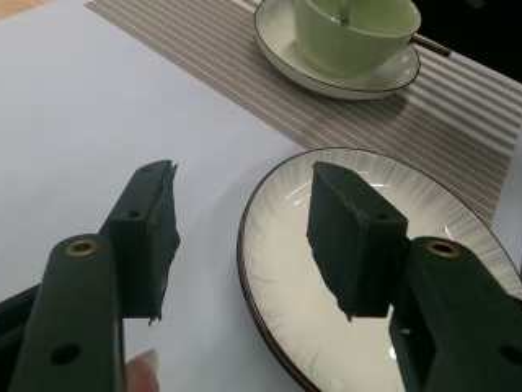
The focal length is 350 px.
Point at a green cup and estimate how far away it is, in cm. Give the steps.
Pixel: (343, 51)
Endpoints: (296, 38), (410, 38)
Span in pixels = 410 - 296 = 114 px
Physical span ≈ 10.2 cm
Distance from the camera = focal length × physical span / span in pixels = 350 × 10.2 / 114 = 31.3 cm
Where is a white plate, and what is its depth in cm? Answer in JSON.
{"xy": [333, 351], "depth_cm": 20.0}
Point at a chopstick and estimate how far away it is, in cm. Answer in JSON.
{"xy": [428, 44], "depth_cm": 39.1}
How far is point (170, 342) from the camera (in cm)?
20.2
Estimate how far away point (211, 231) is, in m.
0.249
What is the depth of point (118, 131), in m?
0.287
